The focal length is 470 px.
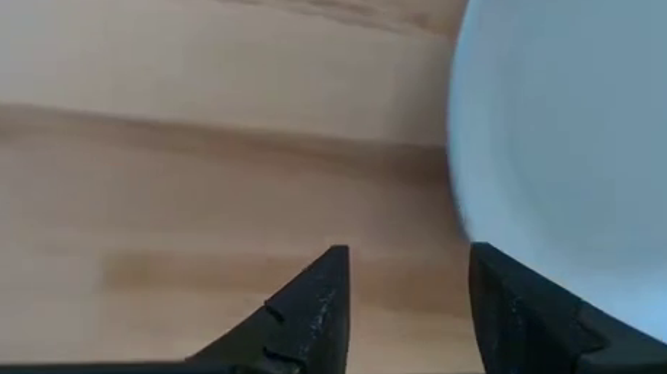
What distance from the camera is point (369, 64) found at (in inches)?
6.15

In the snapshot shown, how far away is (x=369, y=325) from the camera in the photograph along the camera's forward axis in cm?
18.5

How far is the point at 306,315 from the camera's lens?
0.070 m

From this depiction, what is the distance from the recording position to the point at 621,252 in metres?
0.193

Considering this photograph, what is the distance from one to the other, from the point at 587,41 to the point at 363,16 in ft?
0.282

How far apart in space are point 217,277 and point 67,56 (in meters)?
0.083

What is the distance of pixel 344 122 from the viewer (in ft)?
0.525

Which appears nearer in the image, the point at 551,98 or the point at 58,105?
the point at 58,105

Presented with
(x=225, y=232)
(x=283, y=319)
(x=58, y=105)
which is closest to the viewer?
(x=283, y=319)

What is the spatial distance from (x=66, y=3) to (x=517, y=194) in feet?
0.528

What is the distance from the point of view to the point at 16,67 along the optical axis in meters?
0.139

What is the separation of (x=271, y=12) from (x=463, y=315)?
5.40 inches

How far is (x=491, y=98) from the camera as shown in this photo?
0.540 feet

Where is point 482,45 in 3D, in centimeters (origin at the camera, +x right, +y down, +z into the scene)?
(5.1, -4.9, 15.8)

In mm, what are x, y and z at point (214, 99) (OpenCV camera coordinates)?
(-37, -28, 151)

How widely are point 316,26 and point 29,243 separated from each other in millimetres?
113

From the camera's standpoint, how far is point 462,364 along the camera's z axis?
19.9 centimetres

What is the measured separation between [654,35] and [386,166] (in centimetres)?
11.7

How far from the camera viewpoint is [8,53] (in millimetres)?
137

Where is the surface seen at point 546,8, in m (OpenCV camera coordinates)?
(0.076, -0.064, 0.161)

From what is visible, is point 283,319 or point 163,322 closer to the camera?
point 283,319

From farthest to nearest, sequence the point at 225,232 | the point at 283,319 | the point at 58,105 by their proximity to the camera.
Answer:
the point at 225,232
the point at 58,105
the point at 283,319

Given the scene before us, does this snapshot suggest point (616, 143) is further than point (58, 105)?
Yes
